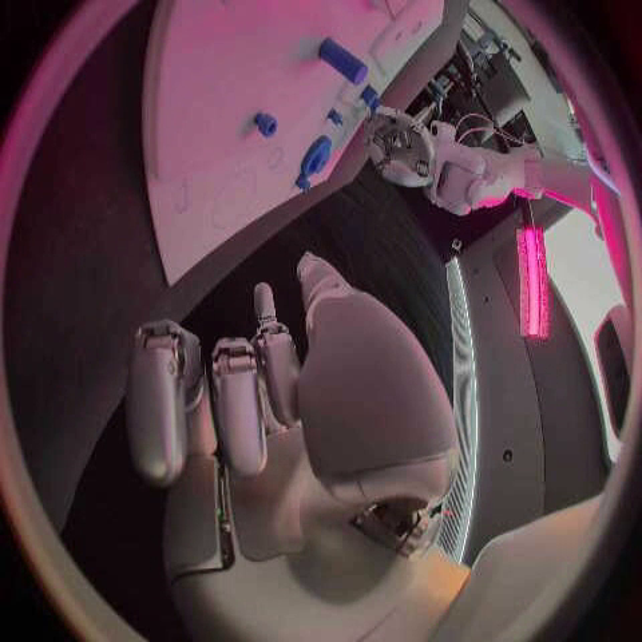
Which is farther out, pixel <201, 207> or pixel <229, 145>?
pixel <201, 207>

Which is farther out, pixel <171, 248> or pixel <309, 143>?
pixel <309, 143>

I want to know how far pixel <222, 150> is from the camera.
approx. 10.3 cm

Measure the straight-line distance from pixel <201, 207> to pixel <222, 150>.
approx. 4.6 cm

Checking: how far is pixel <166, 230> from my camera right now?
approx. 10.5 cm

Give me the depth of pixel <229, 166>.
approx. 12.3 cm

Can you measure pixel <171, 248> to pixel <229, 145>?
approx. 8.6 cm

